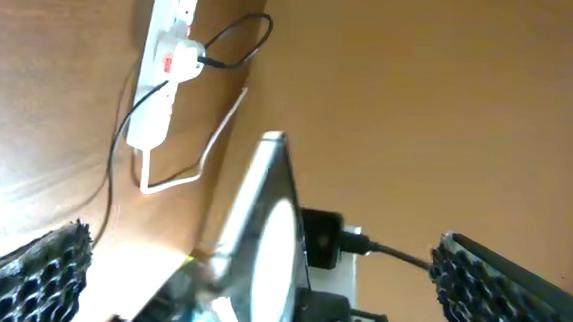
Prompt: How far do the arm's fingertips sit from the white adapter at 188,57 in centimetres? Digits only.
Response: 35.8

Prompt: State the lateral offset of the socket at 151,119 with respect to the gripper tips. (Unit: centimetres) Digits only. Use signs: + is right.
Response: -14.6

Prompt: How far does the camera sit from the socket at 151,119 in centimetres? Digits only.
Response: 46.2

